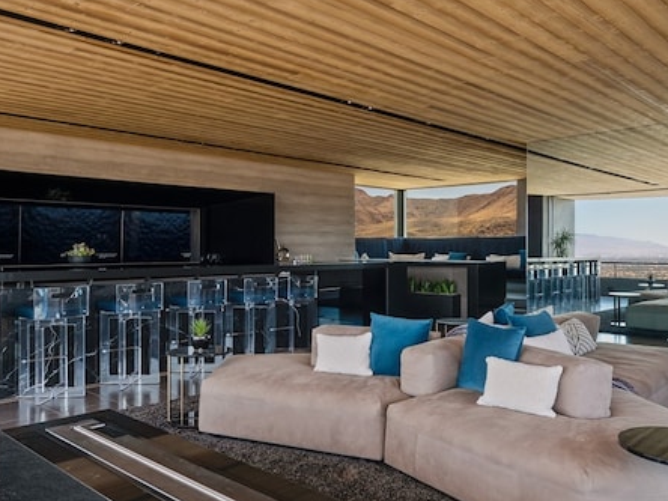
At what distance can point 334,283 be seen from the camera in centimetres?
910

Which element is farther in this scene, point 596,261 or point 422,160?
point 422,160

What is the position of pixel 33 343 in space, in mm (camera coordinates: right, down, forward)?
(-2811, 875, 5911)

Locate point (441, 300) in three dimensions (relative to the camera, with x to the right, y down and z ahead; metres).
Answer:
(1.75, 0.81, 10.14)

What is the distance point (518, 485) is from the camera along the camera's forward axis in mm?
2889

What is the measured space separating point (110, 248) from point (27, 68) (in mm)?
4448

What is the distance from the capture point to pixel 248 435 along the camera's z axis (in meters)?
4.34

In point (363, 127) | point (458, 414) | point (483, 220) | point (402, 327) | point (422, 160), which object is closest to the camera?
point (458, 414)

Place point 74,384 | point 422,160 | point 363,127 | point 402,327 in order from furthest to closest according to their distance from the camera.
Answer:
point 422,160 > point 363,127 > point 74,384 > point 402,327

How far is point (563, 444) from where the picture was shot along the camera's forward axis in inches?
115

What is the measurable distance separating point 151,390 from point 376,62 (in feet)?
12.0

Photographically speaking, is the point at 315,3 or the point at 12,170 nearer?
the point at 315,3

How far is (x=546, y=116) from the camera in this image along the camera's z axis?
694cm

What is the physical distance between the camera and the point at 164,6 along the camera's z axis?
374 cm

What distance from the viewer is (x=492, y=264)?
10550 millimetres

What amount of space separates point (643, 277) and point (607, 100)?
8.81ft

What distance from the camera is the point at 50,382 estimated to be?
603cm

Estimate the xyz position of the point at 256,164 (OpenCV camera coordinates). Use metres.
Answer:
(-1.27, -1.41, 10.34)

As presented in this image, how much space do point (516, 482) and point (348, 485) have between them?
1.03 meters

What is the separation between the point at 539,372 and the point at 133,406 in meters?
3.49

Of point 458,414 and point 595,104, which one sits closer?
point 458,414

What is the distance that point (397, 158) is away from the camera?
32.6ft

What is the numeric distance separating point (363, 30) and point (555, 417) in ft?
8.89
